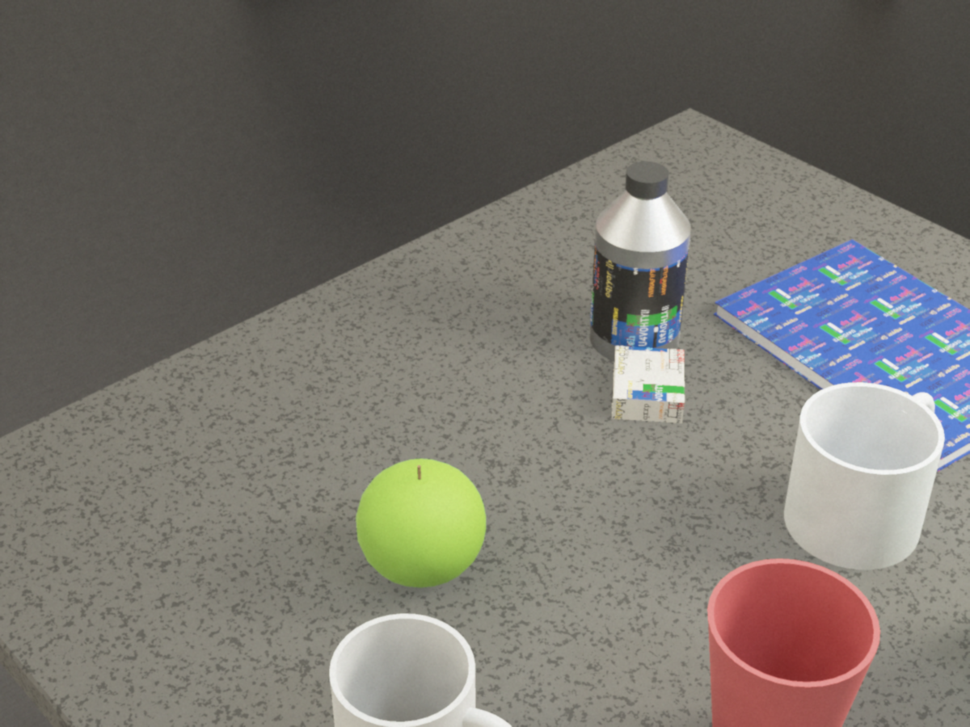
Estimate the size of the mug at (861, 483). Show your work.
Real span: about 11.9 cm
Opposite edges: (847, 568), (879, 386)
Span in the image = sqrt((879 - 847)^2 + (568 - 386)^2) = 185 px
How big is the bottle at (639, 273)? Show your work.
Real span: about 13.8 cm
Opposite edges: (635, 346), (647, 162)
Span in the image = sqrt((647 - 635)^2 + (346 - 162)^2) = 184 px
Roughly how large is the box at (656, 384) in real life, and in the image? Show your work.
Real span: about 4.9 cm
Opposite edges: (614, 382), (683, 386)
Span in the image = sqrt((683 - 614)^2 + (386 - 382)^2) = 69 px
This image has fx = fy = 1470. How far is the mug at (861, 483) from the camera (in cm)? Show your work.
Depth = focal length * real span / span in the image = 1470 * 11.9 / 185 = 94.6 cm
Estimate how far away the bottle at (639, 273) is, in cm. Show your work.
Depth = focal length * real span / span in the image = 1470 * 13.8 / 184 = 110.2 cm
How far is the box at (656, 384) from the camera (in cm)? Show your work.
Depth = focal length * real span / span in the image = 1470 * 4.9 / 69 = 104.4 cm
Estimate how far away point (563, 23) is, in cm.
348.8
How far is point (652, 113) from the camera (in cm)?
313.8
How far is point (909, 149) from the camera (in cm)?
301.9
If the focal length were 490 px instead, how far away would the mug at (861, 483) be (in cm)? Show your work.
Depth = focal length * real span / span in the image = 490 * 11.9 / 185 = 31.5 cm
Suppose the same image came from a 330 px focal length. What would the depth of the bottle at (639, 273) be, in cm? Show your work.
Depth = focal length * real span / span in the image = 330 * 13.8 / 184 = 24.8 cm
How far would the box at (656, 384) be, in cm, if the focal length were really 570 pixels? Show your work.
Depth = focal length * real span / span in the image = 570 * 4.9 / 69 = 40.5 cm
